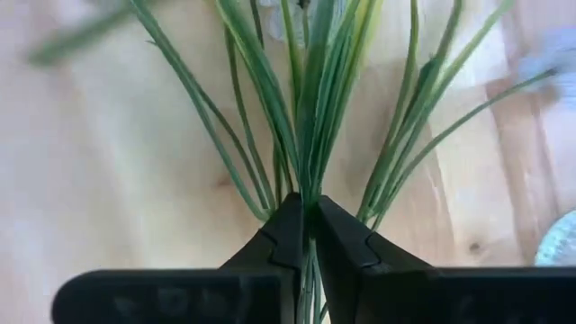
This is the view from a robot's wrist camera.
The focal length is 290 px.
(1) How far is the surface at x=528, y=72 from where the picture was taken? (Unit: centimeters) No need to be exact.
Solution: 14
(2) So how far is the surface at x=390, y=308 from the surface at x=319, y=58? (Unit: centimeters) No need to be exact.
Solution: 9
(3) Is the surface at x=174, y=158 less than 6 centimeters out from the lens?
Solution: nope
